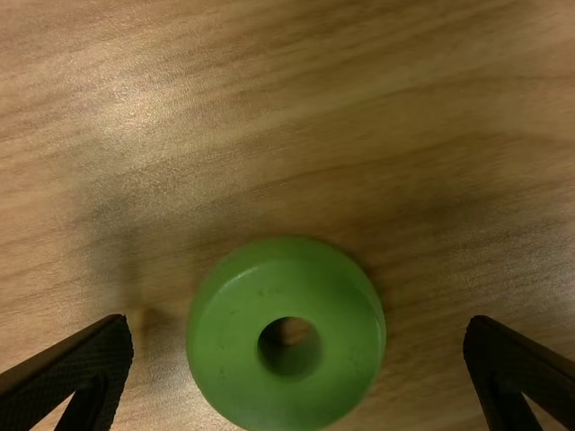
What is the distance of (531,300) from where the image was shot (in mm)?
111

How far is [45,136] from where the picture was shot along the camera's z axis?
93 millimetres

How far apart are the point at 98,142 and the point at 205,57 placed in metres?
0.04

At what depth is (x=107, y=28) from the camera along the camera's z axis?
0.09 metres

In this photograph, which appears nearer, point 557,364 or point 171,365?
point 557,364

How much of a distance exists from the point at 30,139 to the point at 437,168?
0.371 ft

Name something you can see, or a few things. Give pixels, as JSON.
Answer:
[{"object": "light green ring", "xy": [225, 337]}]

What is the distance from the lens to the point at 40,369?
0.203 feet

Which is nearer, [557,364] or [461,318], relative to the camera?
[557,364]

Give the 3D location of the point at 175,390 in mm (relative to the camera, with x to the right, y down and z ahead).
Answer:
(-35, 54, 106)

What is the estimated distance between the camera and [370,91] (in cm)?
9.8

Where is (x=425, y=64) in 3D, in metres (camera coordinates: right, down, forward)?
(0.038, -0.042, 0.098)

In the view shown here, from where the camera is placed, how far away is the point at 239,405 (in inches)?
3.45

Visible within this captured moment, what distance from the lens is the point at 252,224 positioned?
10.1 centimetres

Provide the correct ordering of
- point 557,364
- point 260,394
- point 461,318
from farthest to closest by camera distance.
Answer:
point 461,318
point 260,394
point 557,364

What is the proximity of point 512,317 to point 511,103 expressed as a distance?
0.218 feet

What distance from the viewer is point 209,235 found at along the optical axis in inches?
3.95

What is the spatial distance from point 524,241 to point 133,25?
129 mm
